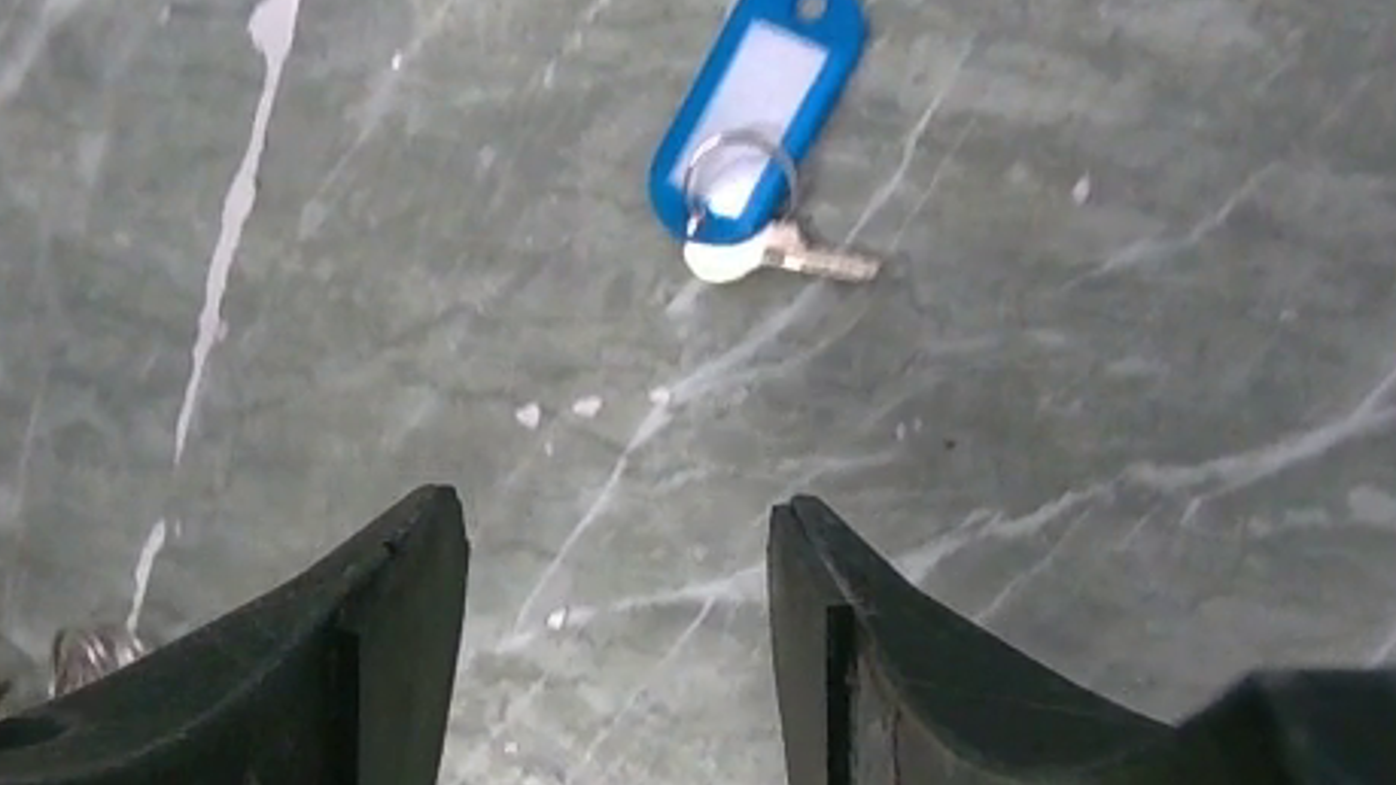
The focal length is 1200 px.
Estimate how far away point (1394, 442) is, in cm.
16.9
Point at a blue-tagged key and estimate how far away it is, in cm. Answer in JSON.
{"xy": [777, 71], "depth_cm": 19.4}
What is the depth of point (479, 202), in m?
0.21
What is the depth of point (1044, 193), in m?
0.18
